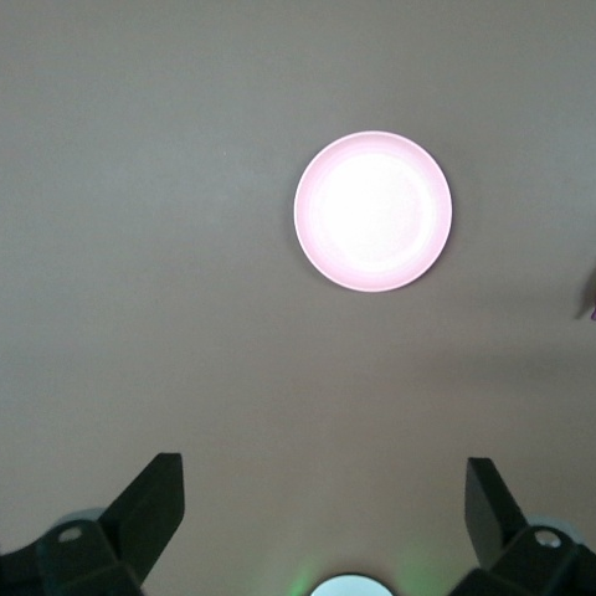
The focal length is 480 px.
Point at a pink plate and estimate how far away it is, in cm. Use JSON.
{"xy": [371, 207], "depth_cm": 61.9}
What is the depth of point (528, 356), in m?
0.649
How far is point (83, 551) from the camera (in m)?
0.098
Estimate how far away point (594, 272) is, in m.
0.628
